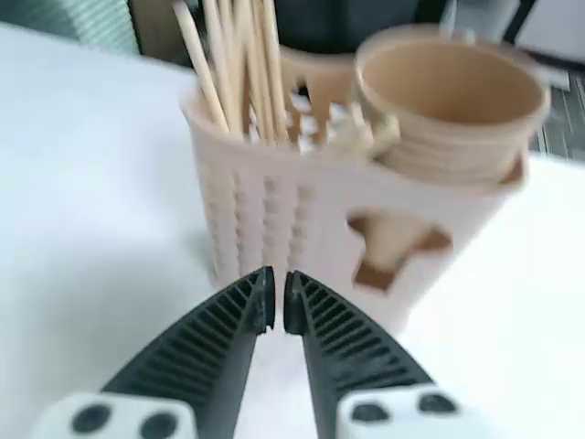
### How far does point (x=322, y=77) lie from the point of view of this shot?
approx. 21.4cm

### distance camera point (x=260, y=110)
approx. 21.2cm

### Estimate the distance between the camera and point (x=296, y=297).
approx. 12.2cm

### What's the z-distance of point (x=397, y=411) from the camera?
approx. 7.5cm

### What depth would a depth sensor at the camera report for point (x=247, y=198)?
approx. 19.9cm

### Can you tell me which is farther away, point (x=90, y=134) or point (x=424, y=280)?
point (x=90, y=134)

